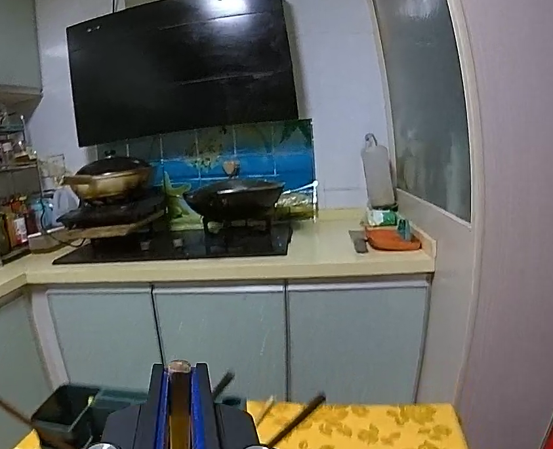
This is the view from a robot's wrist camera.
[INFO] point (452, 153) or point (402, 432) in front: point (402, 432)
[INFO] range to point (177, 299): 1.056 metres
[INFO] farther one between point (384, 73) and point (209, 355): point (384, 73)
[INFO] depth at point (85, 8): 1.442 metres
